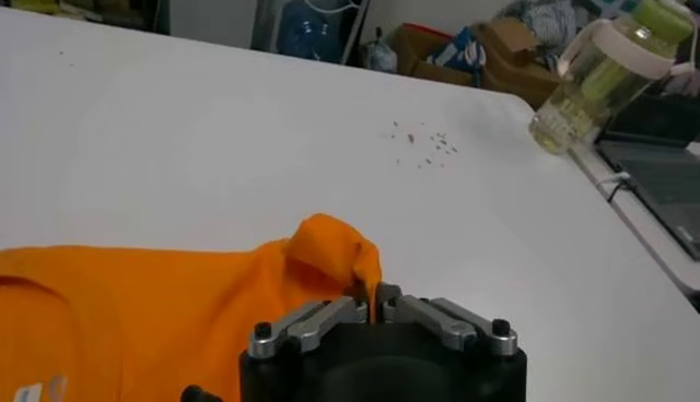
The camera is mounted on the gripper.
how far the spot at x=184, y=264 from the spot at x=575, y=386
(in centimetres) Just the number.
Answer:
37.0
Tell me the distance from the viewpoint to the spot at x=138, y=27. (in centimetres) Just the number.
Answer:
149.1
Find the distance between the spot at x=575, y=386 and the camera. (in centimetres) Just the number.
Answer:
34.0
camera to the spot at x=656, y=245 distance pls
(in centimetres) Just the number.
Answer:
53.9
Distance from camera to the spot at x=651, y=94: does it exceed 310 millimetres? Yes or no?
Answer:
yes
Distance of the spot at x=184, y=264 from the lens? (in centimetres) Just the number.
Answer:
27.9
